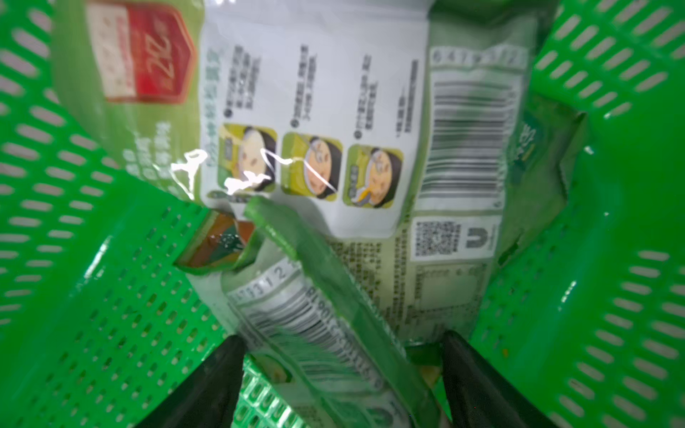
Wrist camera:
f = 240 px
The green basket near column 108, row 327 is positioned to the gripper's left.
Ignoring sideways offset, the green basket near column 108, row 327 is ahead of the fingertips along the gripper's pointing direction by 0.025 metres.
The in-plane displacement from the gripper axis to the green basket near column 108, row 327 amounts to 0.125 metres left and 0.023 metres down.
